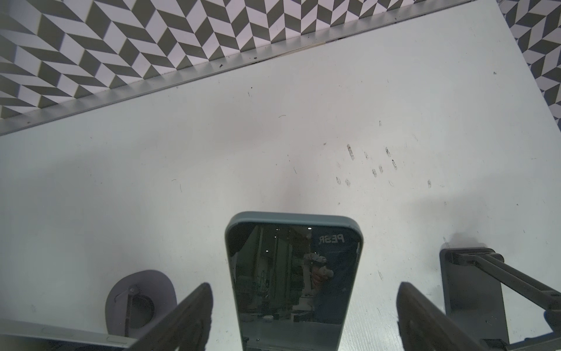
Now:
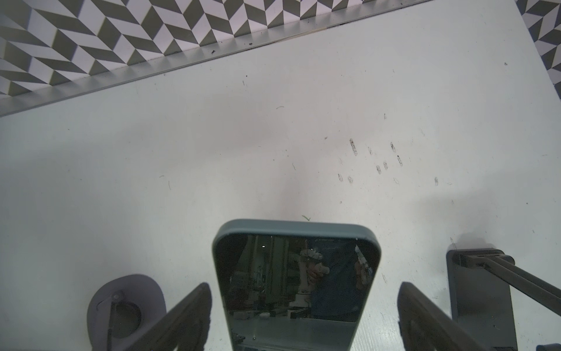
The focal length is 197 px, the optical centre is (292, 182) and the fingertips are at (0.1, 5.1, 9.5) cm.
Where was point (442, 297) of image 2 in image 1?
[435, 294]
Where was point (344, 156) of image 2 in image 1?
[341, 161]
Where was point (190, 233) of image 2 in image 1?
[199, 232]
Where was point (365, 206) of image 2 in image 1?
[362, 207]
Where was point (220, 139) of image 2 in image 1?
[226, 145]
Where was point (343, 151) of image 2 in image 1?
[341, 155]
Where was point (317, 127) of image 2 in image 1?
[316, 134]
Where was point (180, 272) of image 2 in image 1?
[190, 268]
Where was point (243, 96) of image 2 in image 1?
[248, 106]
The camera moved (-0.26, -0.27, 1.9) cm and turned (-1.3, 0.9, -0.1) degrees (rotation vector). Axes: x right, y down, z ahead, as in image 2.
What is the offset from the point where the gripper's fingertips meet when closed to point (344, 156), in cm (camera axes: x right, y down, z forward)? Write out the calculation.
Same point in image 1: (341, 161)
Lens distortion: small
Without the rotation = (341, 161) rotated by (1.3, -0.9, 0.1) degrees = (338, 157)
Shift in x = 338 - 344 = -6 px, too small to triangulate
Estimated depth ≈ 26.0 cm
Right of the camera ≈ 6.8 cm
Down from the camera ≈ -3.1 cm
Offset = (right, down, depth) - fingertips = (6.8, -3.1, 26.0) - (0.1, 5.1, 9.5) = (6.7, -8.2, 16.5) cm
Between the fingers? no
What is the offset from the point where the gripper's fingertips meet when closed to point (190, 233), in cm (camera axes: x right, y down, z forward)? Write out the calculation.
Same point in image 1: (199, 232)
Lens distortion: small
Without the rotation = (199, 232) rotated by (1.3, -0.9, 0.1) degrees = (196, 227)
Shift in x = 196 - 190 = 6 px, too small to triangulate
Estimated depth ≈ 23.7 cm
Right of the camera ≈ -12.4 cm
Down from the camera ≈ 5.8 cm
Offset = (right, down, depth) - fingertips = (-12.4, 5.8, 23.7) - (0.1, 5.1, 9.5) = (-12.5, 0.7, 14.2) cm
Between the fingers? no
